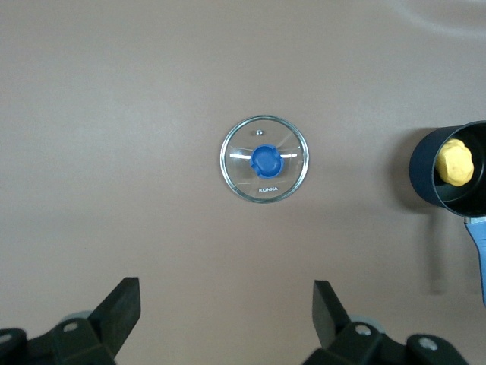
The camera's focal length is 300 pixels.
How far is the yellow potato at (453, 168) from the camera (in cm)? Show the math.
Real size ≈ 8.0 cm
Edges: (447, 183), (464, 143)
Size in the image = √((464 - 447)² + (183 - 143)²) = 43 px
Distance from the camera = focal length · real size / size in the image = 300 · 8.0 / 43 = 55.8 cm
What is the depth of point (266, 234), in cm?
60.5
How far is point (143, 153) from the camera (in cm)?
57.9
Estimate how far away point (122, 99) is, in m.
0.565
